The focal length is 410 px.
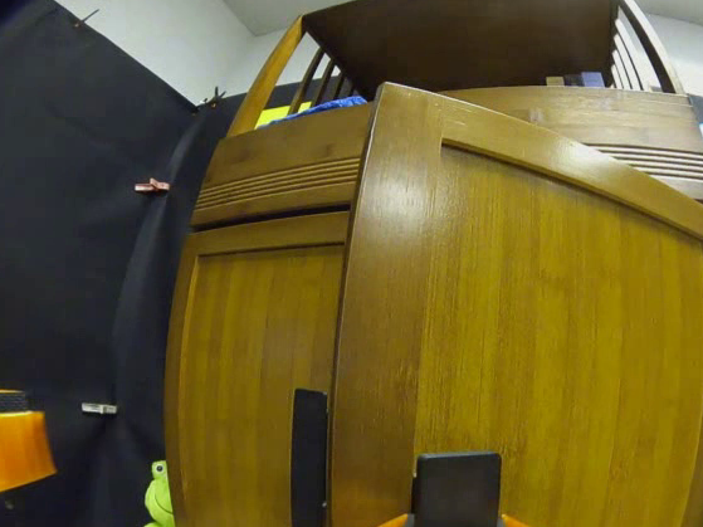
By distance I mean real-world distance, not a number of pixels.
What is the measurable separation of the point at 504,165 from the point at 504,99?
0.775ft

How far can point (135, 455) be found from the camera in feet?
2.91

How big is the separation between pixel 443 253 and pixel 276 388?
0.27m

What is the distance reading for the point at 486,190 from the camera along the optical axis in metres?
0.17

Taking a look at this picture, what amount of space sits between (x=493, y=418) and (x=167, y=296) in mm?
1118

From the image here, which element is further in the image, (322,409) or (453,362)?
(322,409)

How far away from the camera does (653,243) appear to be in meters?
0.19

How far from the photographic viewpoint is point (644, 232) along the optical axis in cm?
19.0

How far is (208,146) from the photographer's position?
1.18 meters

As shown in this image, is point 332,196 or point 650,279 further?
point 332,196

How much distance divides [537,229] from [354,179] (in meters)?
0.25

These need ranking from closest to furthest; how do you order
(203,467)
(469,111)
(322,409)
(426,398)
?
1. (426,398)
2. (469,111)
3. (322,409)
4. (203,467)

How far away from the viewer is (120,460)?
854 millimetres

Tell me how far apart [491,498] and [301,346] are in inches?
10.89

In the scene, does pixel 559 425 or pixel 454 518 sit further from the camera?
pixel 559 425

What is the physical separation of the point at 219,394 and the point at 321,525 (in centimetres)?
18.8

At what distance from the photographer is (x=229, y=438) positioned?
14.83 inches

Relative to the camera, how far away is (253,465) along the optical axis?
0.35 metres

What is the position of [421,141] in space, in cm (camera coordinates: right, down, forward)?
(2.8, -6.2, 16.9)

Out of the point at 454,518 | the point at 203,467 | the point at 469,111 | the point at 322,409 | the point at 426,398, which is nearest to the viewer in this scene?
the point at 454,518

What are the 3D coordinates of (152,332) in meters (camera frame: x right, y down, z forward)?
(-0.576, 0.187, 1.037)

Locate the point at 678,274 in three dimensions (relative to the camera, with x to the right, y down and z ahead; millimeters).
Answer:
(202, -2, 192)

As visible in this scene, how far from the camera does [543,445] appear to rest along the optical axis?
14.7 cm
